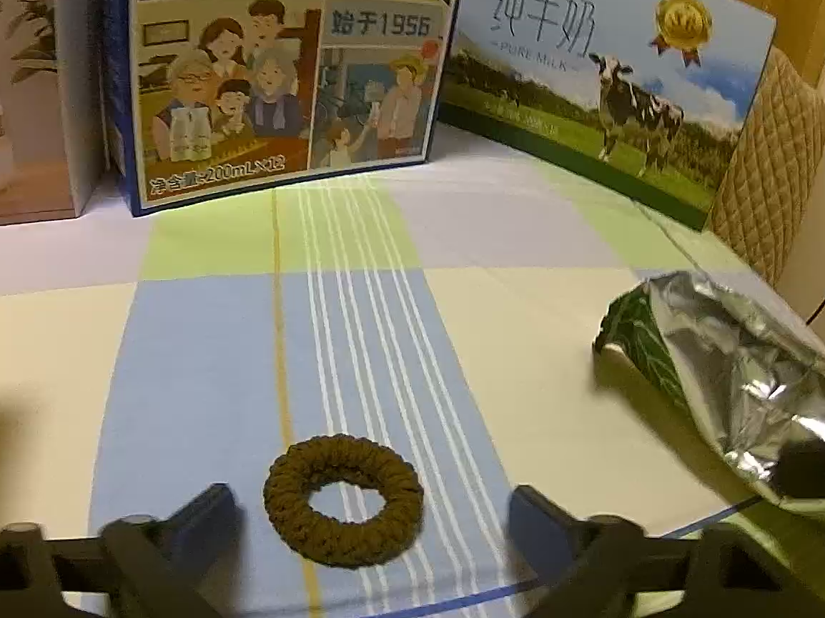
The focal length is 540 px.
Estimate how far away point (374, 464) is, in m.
0.17
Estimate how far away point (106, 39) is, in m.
0.23
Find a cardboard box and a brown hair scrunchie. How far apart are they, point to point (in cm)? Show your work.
Cardboard box: at (275, 47), depth ≈ 26.5 cm
Brown hair scrunchie: at (315, 464), depth ≈ 16.6 cm
Difference across the image ≈ 21.7 cm
Depth difference = 26.5 - 16.6 = 9.9 cm
Total distance = sqrt(difference across the image^2 + depth difference^2) = sqrt(21.7^2 + 9.9^2) = 23.9 cm
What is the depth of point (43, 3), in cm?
18.7
